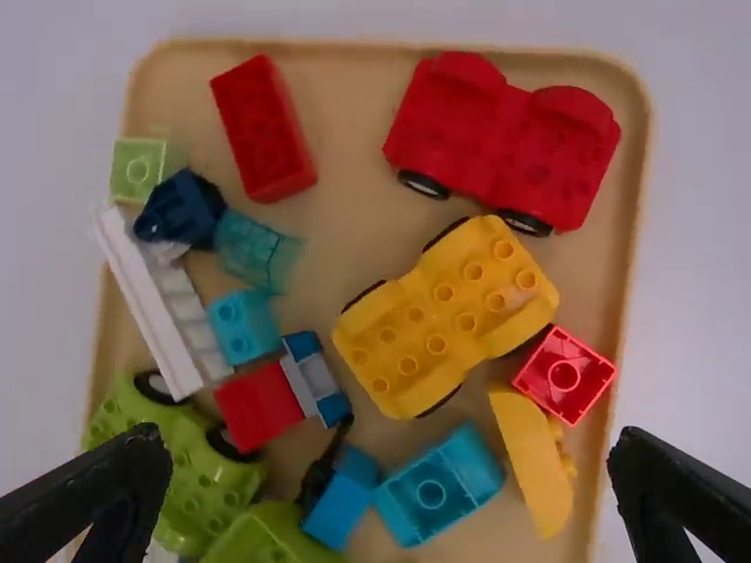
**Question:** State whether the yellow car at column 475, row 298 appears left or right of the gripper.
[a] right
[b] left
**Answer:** a

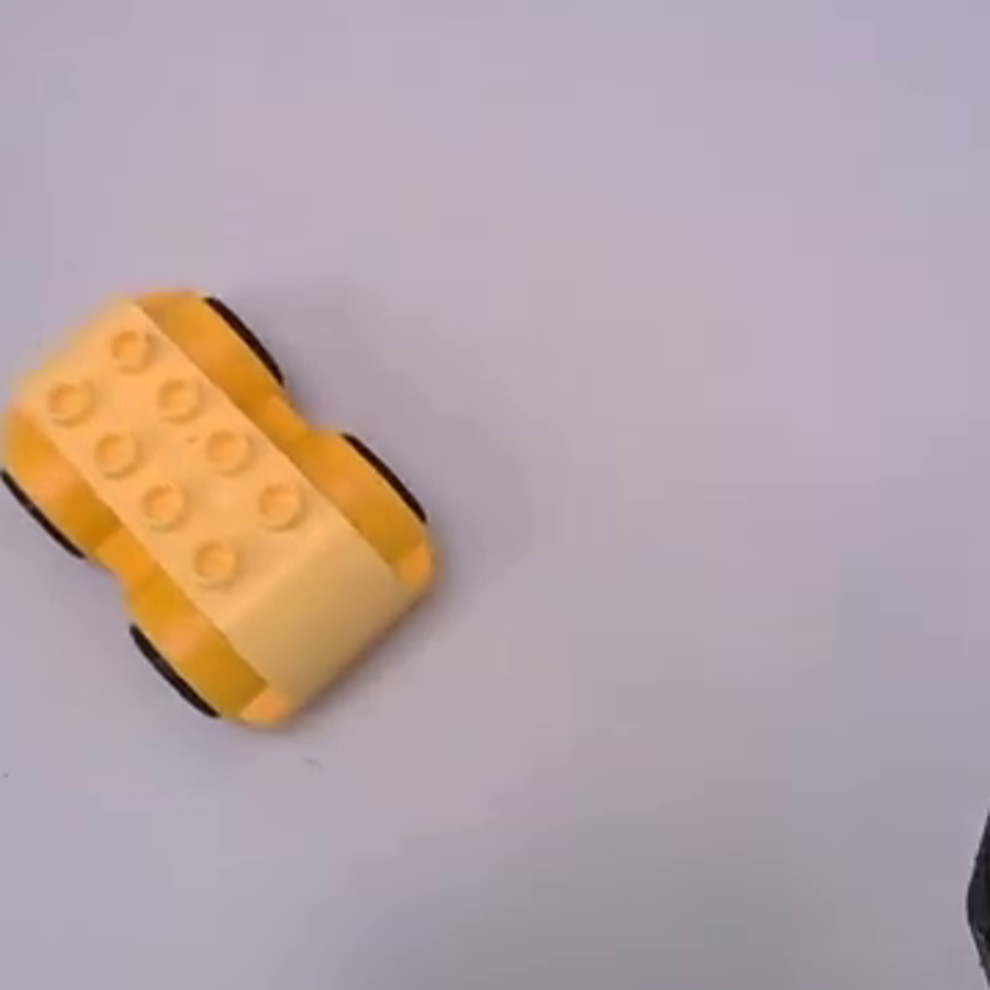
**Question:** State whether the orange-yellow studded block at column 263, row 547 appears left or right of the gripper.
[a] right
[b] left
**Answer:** b

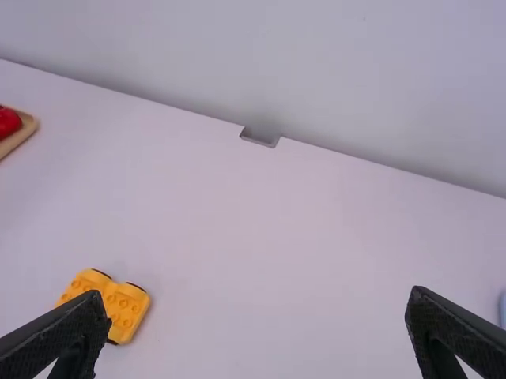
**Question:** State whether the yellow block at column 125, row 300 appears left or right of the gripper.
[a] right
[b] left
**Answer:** b

